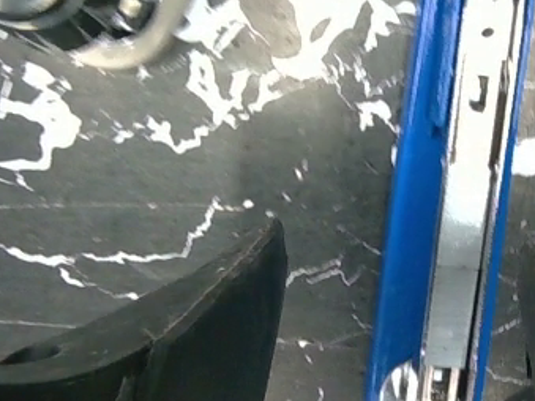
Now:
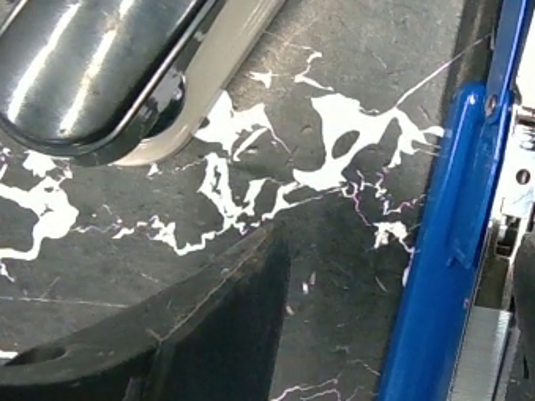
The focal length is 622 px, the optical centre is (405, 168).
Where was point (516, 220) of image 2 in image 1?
[487, 79]
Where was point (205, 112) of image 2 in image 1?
[185, 12]
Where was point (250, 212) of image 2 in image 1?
[238, 106]
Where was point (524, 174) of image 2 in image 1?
[489, 32]
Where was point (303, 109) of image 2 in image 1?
[276, 0]
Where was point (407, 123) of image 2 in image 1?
[379, 3]
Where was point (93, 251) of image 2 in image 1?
[99, 156]
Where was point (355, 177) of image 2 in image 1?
[334, 62]
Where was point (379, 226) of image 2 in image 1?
[363, 108]
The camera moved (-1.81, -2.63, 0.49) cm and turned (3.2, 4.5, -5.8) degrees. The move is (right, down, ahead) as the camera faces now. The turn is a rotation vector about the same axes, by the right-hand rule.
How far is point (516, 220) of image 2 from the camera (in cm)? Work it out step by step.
Same point in image 1: (487, 79)
Lens distortion: small
Corrected for the turn = (487, 79) rotated by (-3.2, -4.5, 5.8) degrees = (444, 121)
Disparity in y = 121 − 220 = -99 px
Pixels from centre = 121 − 168 = -47 px
Depth = (focal length × move down − pixels from centre × move ahead) / disparity = (622 × (-2.63) − (-47) × 0.49) / (-99) = (-1635.86 − (-23.03)) / (-99) = -1612.83 / (-99) = 16.3 cm
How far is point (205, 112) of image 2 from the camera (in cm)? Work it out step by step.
Same point in image 1: (185, 12)
Lens distortion: small
Corrected for the turn = (185, 12) rotated by (-3.2, -4.5, 5.8) degrees = (148, 20)
Disparity in y = 20 − 112 = -92 px
Pixels from centre = 20 − 168 = -148 px
Depth = (focal length × move down − pixels from centre × move ahead) / disparity = (622 × (-2.63) − (-148) × 0.49) / (-92) = (-1635.86 − (-72.52)) / (-92) = -1563.34 / (-92) = 17.0 cm
